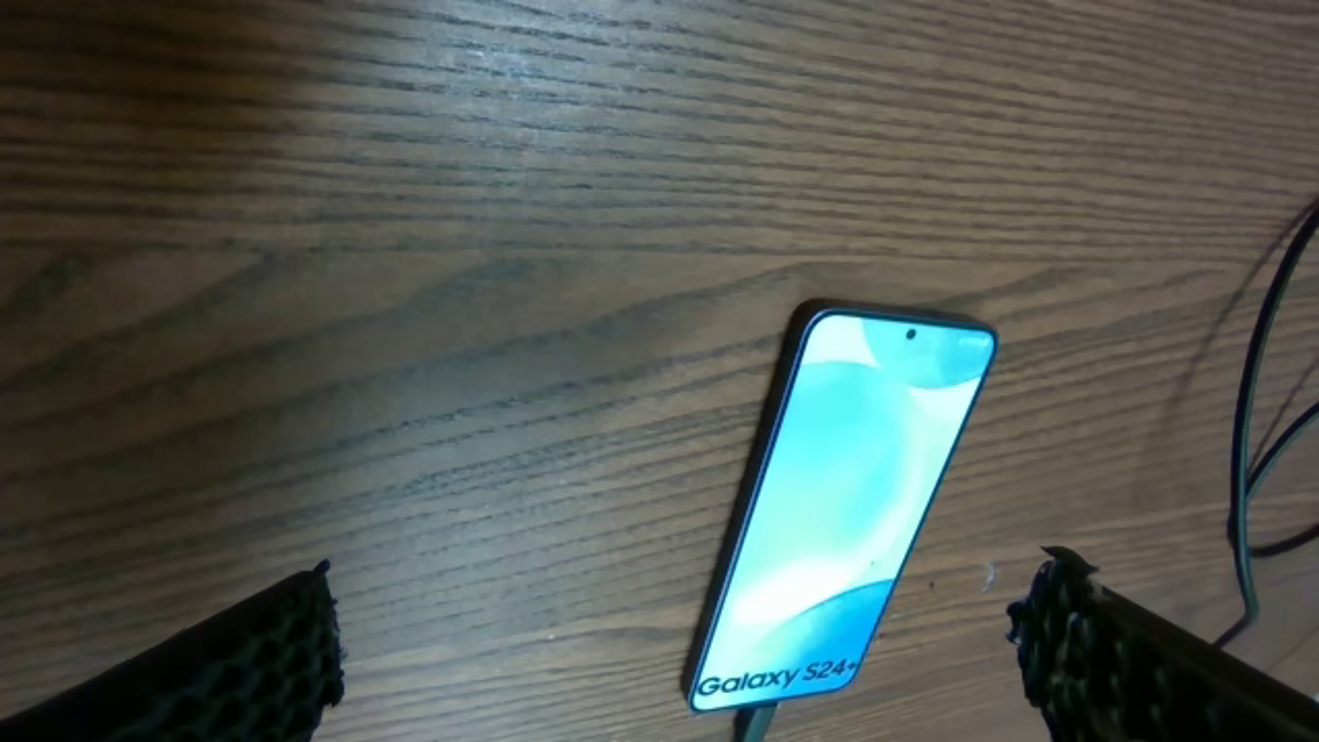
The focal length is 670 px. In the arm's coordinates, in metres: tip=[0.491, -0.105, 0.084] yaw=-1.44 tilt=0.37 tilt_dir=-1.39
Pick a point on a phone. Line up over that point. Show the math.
Phone: at (881, 372)
Where the gripper would land: (532, 364)
Gap right in the picture ~ 0.104 m
Gap up in the picture ~ -0.015 m
Picture right, in the arm's axes = (cos(yaw), sin(yaw)) = (cos(-1.44), sin(-1.44)) = (0.130, -0.991)
Picture up, in the arm's axes = (-sin(yaw), cos(yaw)) = (0.991, 0.130)
Move = gap right * picture right + gap up * picture up = 0.104 * (0.130, -0.991) + (-0.015) * (0.991, 0.130) = (-0.001, -0.105) m
New position = tip + move = (0.491, -0.105) + (-0.001, -0.105) = (0.490, -0.210) m
Distance to move = sqrt((-0.001)**2 + (-0.105)**2) = 0.105 m
Lined up already (within 0.02 m)? 0.105 >= 0.02, so no
